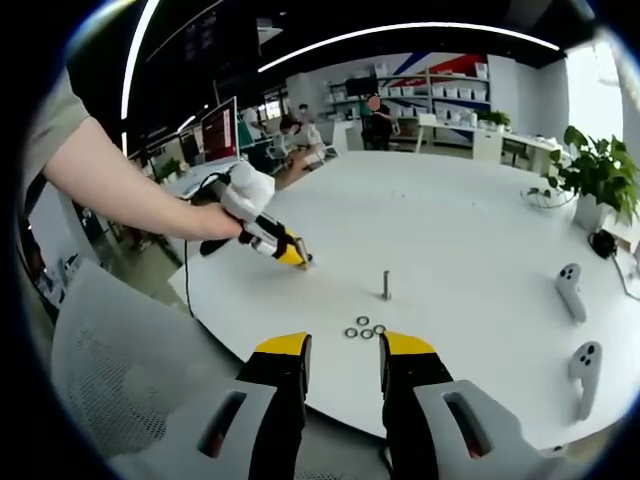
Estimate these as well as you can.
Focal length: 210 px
Between the upright stud at (385, 285) and the spot at (418, 224), what's closest to the camera? Tell me briefly.
Looks like the upright stud at (385, 285).
How far does the camera sit from the spot at (461, 211) (cm)? Tell me briefly.
51.0 cm from the camera.
Which one is closer to the lens, the spot at (156, 272) or the spot at (493, 261), in this image? Answer in a sentence.
The spot at (493, 261) is in front.
How far would I have to move to get from the spot at (481, 372) to the upright stud at (385, 285) in a straight line (cm)? Tell me briefly.
roughly 20.1 cm
From where this photo was taken, how far away is the spot at (403, 125) (cm)? Tell me briefly.
450.2 cm, roughly.
Need depth of the spot at (507, 205) from the camera. Use cm. Tell me briefly.
Close to 50.3 cm.
